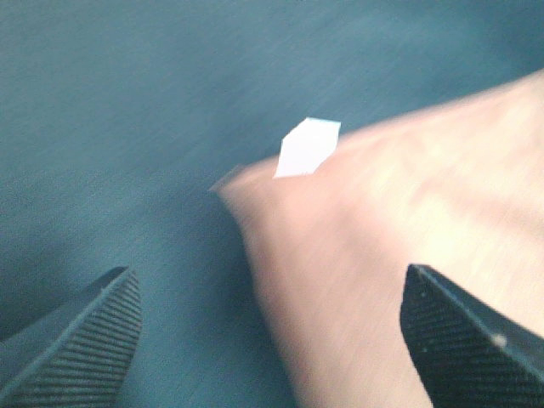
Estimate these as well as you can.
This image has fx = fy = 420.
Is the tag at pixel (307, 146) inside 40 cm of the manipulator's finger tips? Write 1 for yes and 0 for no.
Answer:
1
